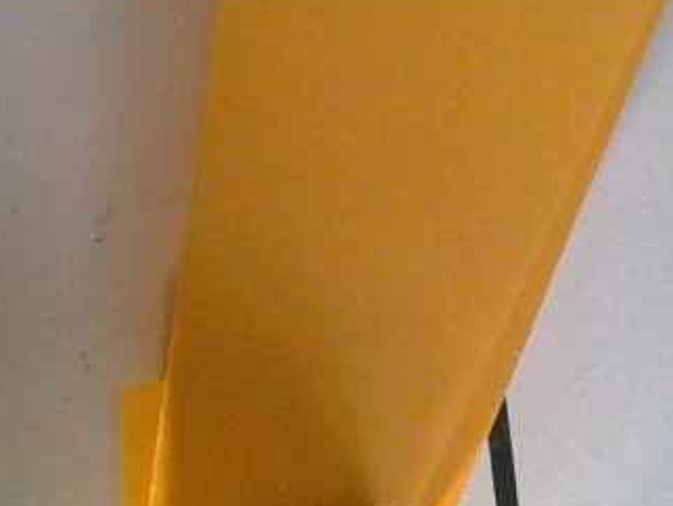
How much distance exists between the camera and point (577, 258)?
112 mm

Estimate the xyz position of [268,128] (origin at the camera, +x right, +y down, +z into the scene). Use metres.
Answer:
(-0.007, -0.012, 0.082)

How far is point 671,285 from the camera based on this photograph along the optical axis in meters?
0.125

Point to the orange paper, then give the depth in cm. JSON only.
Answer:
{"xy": [439, 122], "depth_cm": 9.2}

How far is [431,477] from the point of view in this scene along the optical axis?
99 mm

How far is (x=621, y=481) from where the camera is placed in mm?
122

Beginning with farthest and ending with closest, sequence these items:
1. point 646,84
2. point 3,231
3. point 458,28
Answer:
1. point 646,84
2. point 458,28
3. point 3,231

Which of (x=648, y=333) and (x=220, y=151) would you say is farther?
(x=648, y=333)

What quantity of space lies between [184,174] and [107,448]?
27mm

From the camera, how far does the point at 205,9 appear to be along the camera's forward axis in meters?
0.079

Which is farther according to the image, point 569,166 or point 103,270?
point 569,166

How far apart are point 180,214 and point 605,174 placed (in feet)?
0.206

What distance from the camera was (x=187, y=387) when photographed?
3.17 inches

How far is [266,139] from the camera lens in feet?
0.268

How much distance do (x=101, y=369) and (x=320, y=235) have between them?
25 millimetres

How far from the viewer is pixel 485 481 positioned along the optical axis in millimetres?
106

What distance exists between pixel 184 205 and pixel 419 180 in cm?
2.6

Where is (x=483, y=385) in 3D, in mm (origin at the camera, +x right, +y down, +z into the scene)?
(18, 16, 102)
